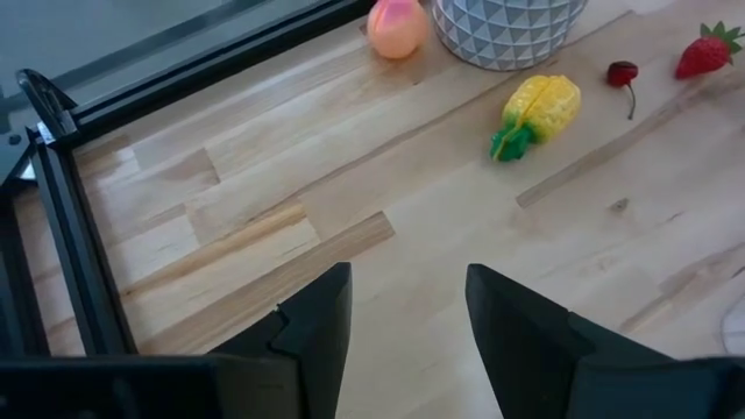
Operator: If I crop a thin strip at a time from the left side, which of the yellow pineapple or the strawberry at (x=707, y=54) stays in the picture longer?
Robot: The strawberry.
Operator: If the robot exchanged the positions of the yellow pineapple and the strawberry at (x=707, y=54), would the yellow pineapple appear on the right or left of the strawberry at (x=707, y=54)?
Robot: Right.
